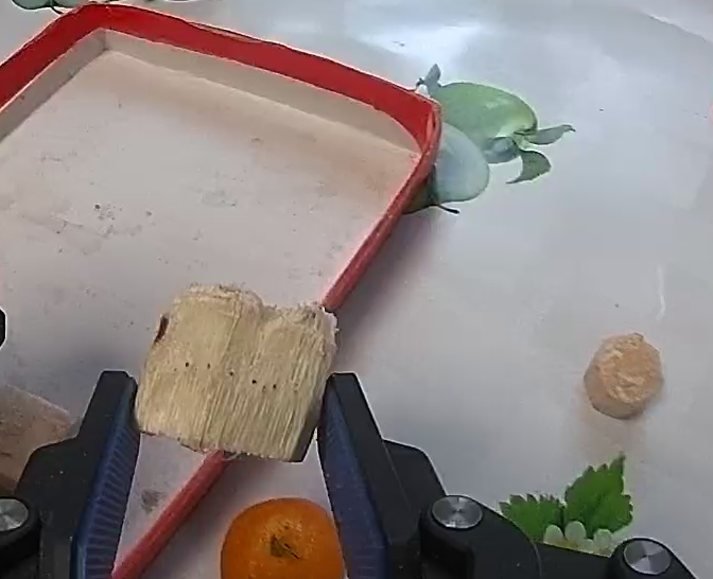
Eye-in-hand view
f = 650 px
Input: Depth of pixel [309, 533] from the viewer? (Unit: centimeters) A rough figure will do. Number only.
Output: 16
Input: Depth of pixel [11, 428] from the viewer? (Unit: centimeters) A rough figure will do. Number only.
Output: 18
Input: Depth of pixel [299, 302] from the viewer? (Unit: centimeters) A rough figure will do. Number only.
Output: 23
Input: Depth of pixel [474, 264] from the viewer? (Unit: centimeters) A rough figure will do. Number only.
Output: 24
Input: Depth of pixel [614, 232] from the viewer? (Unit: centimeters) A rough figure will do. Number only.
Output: 25
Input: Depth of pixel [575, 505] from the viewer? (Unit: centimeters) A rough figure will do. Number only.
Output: 19
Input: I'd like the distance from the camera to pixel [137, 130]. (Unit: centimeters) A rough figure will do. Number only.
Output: 28
